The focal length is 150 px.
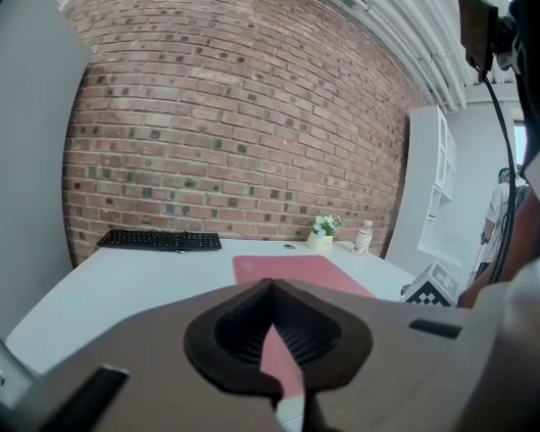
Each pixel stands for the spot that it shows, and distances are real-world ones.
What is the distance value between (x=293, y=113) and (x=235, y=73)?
32.5 cm

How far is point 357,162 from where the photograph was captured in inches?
34.01

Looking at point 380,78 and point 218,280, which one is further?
point 380,78

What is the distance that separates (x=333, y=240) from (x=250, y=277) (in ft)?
2.275

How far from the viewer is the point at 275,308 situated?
0.104 meters

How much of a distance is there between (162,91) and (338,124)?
87.7 centimetres

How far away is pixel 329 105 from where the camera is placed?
0.693m

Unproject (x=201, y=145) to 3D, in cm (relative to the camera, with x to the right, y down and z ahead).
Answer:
(-27.6, -28.1, 55.4)

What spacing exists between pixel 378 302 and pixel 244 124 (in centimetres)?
69.9

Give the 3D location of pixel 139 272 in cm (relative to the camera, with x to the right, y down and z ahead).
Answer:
(-35.0, 15.6, 33.4)

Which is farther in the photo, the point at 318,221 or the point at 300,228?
the point at 300,228

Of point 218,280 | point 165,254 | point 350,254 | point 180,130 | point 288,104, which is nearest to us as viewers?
point 218,280

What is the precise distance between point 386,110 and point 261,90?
39.70 inches

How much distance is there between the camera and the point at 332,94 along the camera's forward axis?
0.680m

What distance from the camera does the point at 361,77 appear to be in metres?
0.713

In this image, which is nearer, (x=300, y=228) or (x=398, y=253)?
(x=300, y=228)

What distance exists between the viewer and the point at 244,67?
19.97 inches

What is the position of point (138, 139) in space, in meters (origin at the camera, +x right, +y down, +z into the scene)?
(-0.520, -0.293, 0.456)

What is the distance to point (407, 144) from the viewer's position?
3.442 ft

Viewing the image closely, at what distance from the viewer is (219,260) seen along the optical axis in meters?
0.497

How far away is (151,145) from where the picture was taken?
484mm

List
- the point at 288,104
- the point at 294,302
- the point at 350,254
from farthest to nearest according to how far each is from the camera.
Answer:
the point at 350,254, the point at 288,104, the point at 294,302

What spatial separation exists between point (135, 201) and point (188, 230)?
0.838 ft
